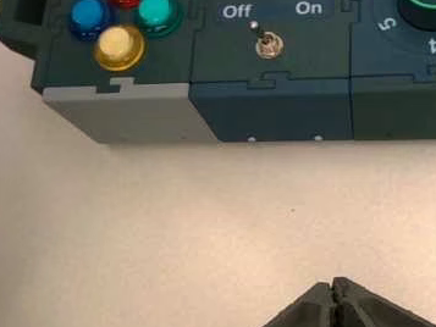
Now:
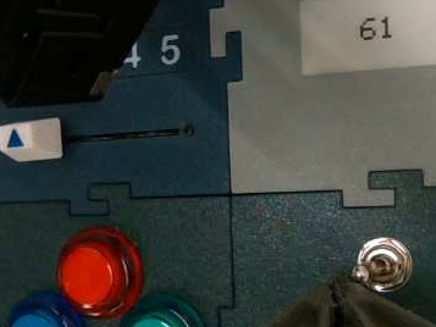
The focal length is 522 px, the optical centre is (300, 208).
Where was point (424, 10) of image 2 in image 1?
out of view
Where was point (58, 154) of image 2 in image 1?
out of view
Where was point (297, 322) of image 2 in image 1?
on the gripper
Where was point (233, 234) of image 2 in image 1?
out of view
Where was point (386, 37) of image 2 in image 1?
out of view
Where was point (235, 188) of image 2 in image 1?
out of view
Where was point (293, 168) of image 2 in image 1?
out of view
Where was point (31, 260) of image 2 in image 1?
out of view
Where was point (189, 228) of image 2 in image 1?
out of view
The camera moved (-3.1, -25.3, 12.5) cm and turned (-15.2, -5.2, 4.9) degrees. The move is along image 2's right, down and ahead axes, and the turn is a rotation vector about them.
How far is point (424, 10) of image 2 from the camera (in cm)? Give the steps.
In image 1: out of view, so can't triangulate
Depth ≈ 15.9 cm
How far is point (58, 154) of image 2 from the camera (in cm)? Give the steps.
In image 1: out of view, so can't triangulate
Depth ≈ 18.1 cm
